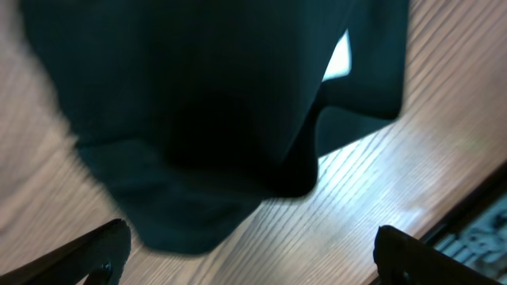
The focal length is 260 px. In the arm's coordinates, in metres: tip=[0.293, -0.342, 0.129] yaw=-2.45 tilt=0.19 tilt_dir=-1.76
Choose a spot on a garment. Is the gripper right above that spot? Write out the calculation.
Garment: at (203, 111)
Where the gripper would land: (231, 134)
Offset right in the picture ≈ -0.022 m
Offset up in the picture ≈ 0.020 m
Picture right, in the arm's axes = (cos(yaw), sin(yaw)) = (cos(-2.45), sin(-2.45)) = (-0.770, -0.638)
Picture up, in the arm's axes = (-sin(yaw), cos(yaw)) = (0.638, -0.770)
Move = offset right · picture right + offset up · picture up = -0.022 · (-0.770, -0.638) + 0.020 · (0.638, -0.770) = (0.030, -0.001) m
Goal = tip + move = (0.293, -0.342) + (0.030, -0.001) = (0.323, -0.343) m
Length of the move = √(0.030² + (-0.001)²) = 0.030 m
Lined up (within 0.02 m)? 0.030 ≥ 0.02, so no
